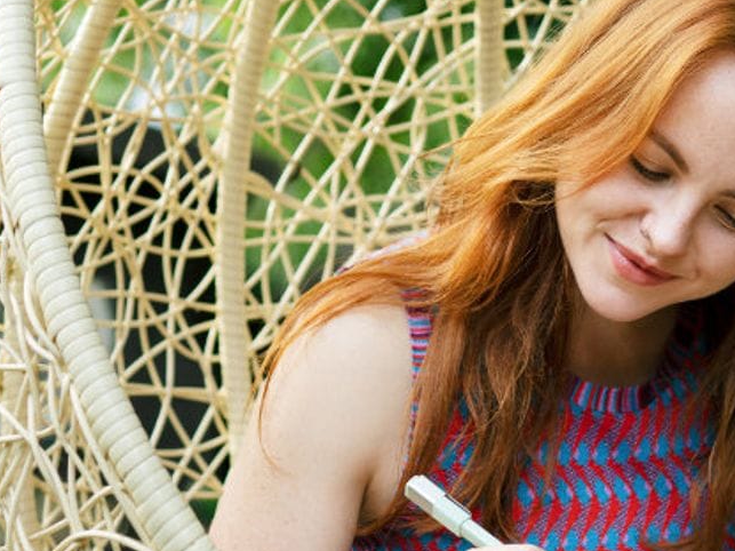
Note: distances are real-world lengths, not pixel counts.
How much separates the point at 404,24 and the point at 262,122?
0.68 feet

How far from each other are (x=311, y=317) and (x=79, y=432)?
392 millimetres

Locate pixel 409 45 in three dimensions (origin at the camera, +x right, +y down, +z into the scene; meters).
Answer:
(0.06, -0.32, 2.90)

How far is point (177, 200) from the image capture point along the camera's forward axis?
2.43 metres

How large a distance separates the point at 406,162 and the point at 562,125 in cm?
89

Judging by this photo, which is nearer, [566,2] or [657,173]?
[657,173]

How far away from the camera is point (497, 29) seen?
2.48m

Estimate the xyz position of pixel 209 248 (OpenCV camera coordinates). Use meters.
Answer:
(-0.19, -0.03, 2.50)

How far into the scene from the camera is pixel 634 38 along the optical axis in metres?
1.56

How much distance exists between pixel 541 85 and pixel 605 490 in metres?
0.36

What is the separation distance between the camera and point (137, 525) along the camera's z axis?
4.13ft

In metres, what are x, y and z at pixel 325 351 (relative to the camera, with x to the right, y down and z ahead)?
(-0.03, 0.06, 1.62)

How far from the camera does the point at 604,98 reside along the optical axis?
155 cm

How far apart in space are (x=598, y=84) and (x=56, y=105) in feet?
2.53

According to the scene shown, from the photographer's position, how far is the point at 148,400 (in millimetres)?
4687

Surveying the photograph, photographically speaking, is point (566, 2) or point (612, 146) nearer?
point (612, 146)

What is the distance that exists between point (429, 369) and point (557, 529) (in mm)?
186

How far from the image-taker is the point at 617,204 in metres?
1.55

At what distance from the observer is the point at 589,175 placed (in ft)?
5.09

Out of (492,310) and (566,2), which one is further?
(566,2)

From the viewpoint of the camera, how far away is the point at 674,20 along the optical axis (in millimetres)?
1546
